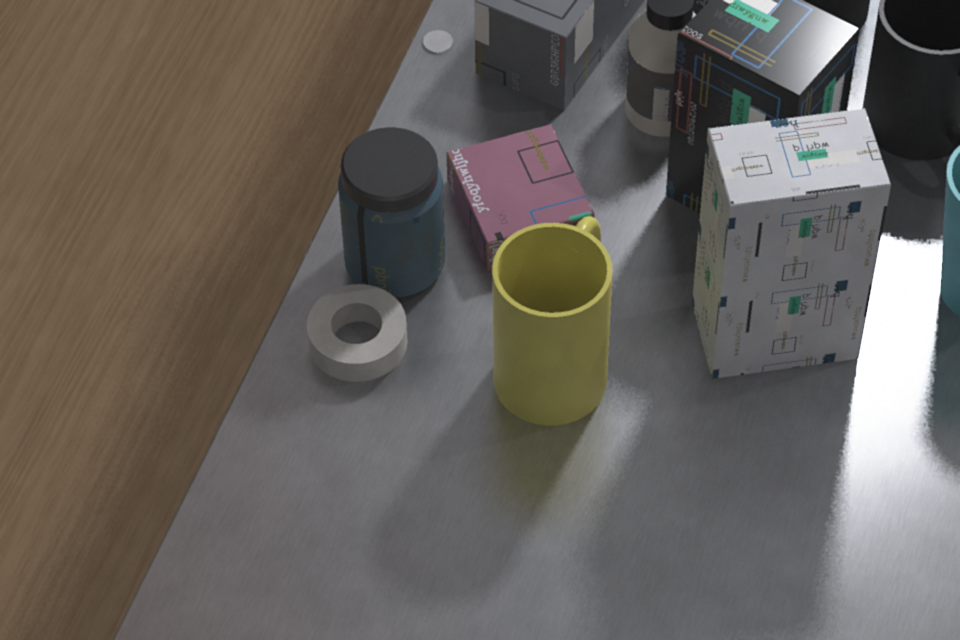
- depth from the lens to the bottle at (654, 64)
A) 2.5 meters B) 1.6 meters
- B
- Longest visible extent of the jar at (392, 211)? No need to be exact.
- 0.1 meters
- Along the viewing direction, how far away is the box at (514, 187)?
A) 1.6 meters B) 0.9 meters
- A
